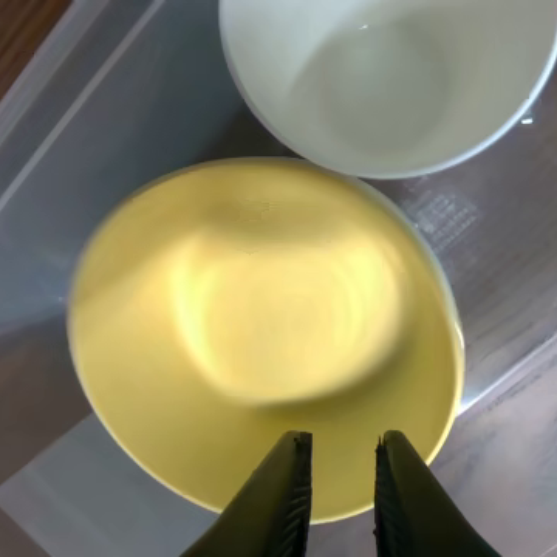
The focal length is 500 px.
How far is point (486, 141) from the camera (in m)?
0.116
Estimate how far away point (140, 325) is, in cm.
17.8
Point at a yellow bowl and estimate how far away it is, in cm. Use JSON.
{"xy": [263, 319], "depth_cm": 19.6}
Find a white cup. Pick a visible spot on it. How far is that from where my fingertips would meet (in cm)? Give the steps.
Where the fingertips would meet: at (329, 457), depth ≈ 9.5 cm
White cup: at (387, 84), depth ≈ 18.9 cm
Forward = object depth - fingertip depth = 18.9 - 9.5 = 9.4 cm
Right of the fingertips ≈ 2.1 cm
Down from the fingertips ≈ -10.7 cm
Straight-line distance = √(forward² + right² + down²) = √(9.4² + 2.1² + (-10.7)²) = 14.4 cm
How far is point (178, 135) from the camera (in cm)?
21.3
